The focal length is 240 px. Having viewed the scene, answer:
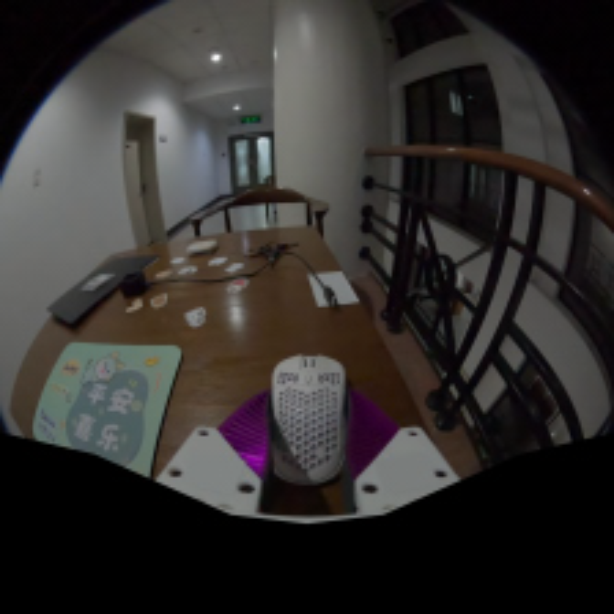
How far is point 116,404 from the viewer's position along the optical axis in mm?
175

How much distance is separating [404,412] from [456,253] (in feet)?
11.60

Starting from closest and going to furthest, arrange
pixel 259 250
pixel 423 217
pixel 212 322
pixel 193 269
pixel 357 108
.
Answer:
pixel 212 322 → pixel 193 269 → pixel 259 250 → pixel 423 217 → pixel 357 108

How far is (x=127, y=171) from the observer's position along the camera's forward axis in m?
2.10

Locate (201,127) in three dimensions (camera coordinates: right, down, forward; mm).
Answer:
(-2417, -4077, 3876)

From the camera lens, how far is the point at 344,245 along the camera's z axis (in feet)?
5.12

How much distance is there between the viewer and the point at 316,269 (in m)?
0.43

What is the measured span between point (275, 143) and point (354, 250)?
0.99 m

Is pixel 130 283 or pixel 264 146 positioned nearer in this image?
pixel 130 283

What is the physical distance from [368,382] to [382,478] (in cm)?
15.3

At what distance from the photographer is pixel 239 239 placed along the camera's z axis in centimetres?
59.6

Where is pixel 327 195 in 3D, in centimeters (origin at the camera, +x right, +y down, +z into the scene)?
(12.7, -69.3, 139.8)

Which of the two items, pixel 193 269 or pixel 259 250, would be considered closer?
pixel 193 269

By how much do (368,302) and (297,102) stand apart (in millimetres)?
1412

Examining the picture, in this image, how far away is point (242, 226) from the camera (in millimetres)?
3854

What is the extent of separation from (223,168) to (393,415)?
23.633ft

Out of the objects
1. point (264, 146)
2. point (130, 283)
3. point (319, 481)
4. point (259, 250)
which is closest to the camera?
point (319, 481)

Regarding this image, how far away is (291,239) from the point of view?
0.58 meters

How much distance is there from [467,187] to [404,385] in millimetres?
4506

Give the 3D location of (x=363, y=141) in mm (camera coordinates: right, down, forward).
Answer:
(342, -1011, 1185)

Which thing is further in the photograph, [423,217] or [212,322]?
[423,217]

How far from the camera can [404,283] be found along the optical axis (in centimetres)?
109.5

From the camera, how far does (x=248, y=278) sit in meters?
0.41
